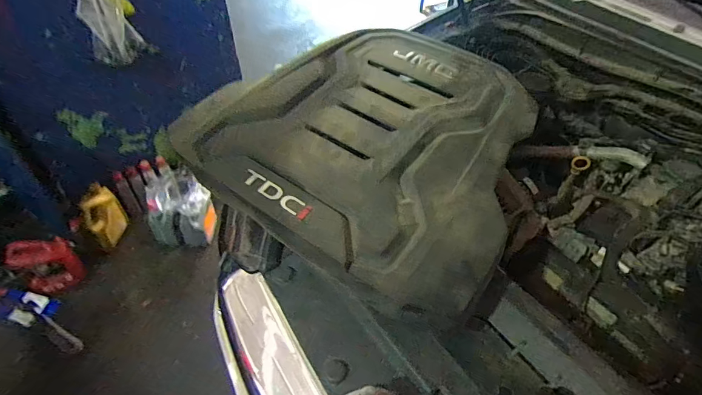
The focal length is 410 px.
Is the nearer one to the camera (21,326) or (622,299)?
(622,299)

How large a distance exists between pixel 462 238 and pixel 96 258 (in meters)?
1.707

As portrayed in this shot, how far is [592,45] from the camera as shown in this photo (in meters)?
0.978

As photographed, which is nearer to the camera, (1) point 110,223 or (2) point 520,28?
(2) point 520,28

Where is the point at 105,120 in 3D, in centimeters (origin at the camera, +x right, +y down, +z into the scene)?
(-98.8, -30.8, 163.7)

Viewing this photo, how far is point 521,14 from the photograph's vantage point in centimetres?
109.3

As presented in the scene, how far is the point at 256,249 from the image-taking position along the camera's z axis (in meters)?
0.694

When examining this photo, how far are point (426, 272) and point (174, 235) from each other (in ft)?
5.533

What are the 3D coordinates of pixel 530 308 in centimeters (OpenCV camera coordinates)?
(24.9, 15.4, 56.5)

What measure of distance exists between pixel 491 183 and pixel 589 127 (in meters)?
0.633

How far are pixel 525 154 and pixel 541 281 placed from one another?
1.161 ft

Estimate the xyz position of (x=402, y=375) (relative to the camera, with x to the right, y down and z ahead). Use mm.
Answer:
(68, 233, 533)

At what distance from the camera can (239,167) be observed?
2.120 feet

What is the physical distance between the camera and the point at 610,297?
649 millimetres

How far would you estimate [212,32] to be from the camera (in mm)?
2022

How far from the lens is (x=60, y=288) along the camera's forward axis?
1.765 metres

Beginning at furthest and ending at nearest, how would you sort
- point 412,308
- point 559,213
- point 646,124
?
point 646,124 → point 559,213 → point 412,308

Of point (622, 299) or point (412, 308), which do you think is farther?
point (622, 299)

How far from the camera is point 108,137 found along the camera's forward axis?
5.785ft

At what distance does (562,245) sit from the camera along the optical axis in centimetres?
71.2

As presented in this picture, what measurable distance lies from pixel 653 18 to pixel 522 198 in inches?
21.88

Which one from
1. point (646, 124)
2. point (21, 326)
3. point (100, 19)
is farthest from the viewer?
point (21, 326)

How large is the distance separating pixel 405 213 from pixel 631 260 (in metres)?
0.408
